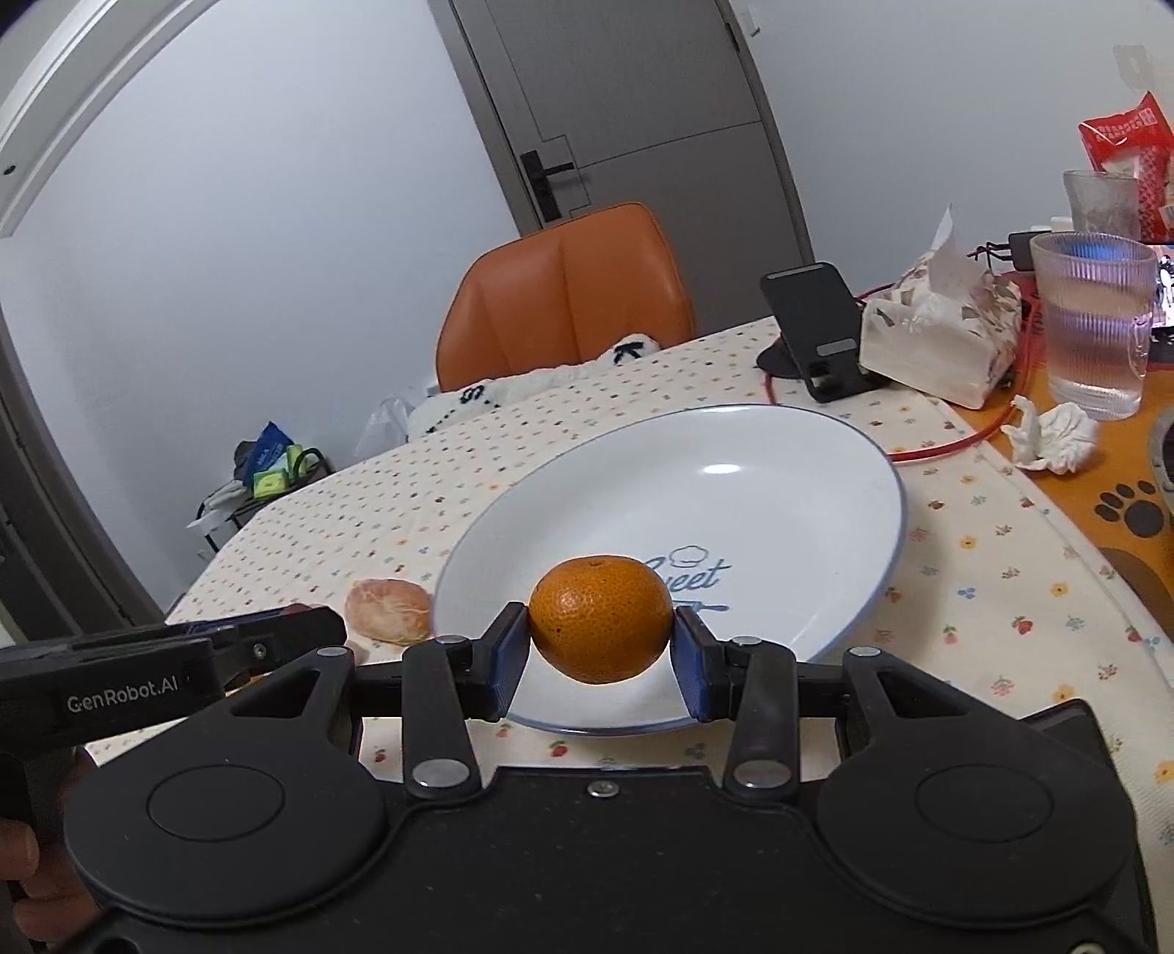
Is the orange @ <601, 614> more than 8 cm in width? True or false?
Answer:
false
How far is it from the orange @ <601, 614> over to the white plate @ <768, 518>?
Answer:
146 mm
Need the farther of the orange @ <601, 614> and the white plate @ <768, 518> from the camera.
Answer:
the white plate
